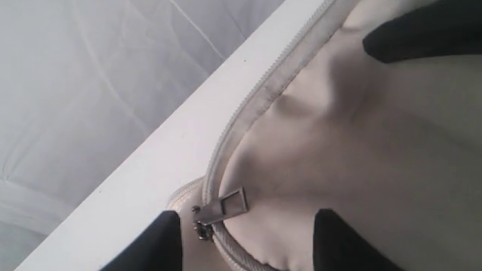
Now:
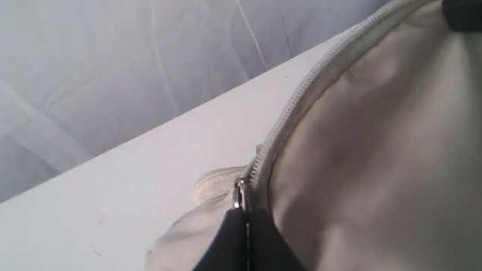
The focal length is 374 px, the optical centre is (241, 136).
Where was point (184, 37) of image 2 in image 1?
[129, 54]
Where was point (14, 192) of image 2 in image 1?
[9, 269]
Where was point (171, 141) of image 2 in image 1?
[149, 165]
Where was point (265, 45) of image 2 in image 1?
[216, 36]
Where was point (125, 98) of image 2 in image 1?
[89, 137]
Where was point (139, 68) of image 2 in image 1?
[93, 101]
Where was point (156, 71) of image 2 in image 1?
[112, 99]
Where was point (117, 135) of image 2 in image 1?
[95, 176]
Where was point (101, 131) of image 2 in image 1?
[76, 178]
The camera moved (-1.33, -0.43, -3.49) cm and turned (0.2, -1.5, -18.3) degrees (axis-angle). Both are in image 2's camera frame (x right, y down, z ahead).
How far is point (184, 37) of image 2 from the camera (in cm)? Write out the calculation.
Same point in image 1: (129, 54)
Lens distortion: small
With the camera's turn undone = (129, 54) rotated by (-0.2, 1.5, 18.3) degrees = (170, 27)
Parallax in x = 170 - 184 = -14 px
Pixels from centre = 170 - 241 = -71 px
Depth = (focal length * move right - pixels from centre * move ahead) / parallax = (374 * (-1.33) - (-71) * (-3.49)) / (-14) = (-497.42 - 247.79) / (-14) = -745.21 / (-14) = 53.2 cm
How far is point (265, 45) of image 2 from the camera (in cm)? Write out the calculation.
Same point in image 1: (216, 36)
Lens distortion: small
With the camera's turn undone = (216, 36) rotated by (-0.2, 1.5, 18.3) degrees = (258, 36)
Parallax in y = 36 - 45 = -9 px, too small to triangulate
Estimated depth: about 57.8 cm
